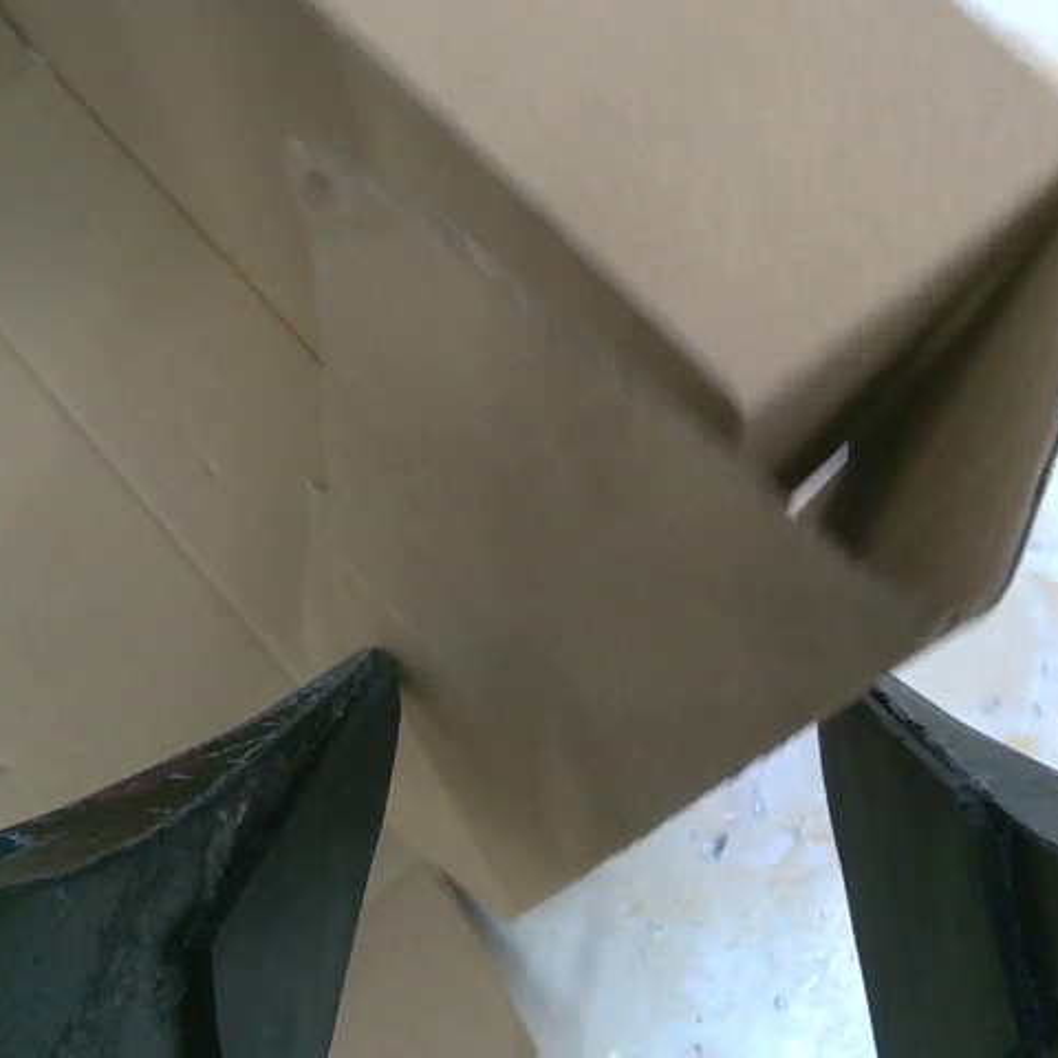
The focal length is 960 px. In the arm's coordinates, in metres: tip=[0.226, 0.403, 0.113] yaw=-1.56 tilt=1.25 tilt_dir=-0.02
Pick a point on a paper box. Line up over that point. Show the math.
Paper box: at (675, 247)
Where the gripper would land: (573, 760)
Gap right in the picture ≈ -0.001 m
Gap up in the picture ≈ 0.020 m
Picture right, in the arm's axes = (cos(yaw), sin(yaw)) = (cos(-1.56), sin(-1.56)) = (0.011, -1.000)
Picture up, in the arm's axes = (-sin(yaw), cos(yaw)) = (1.000, 0.011)
Move = gap right * picture right + gap up * picture up = -0.001 * (0.011, -1.000) + 0.020 * (1.000, 0.011) = (0.020, 0.001) m
New position = tip + move = (0.226, 0.403) + (0.020, 0.001) = (0.246, 0.404) m
Length of the move = sqrt(0.020^2 + 0.001^2) = 0.02002 m
Lined up to begin with (within 0.02 m)? 0.02002 >= 0.02, so no
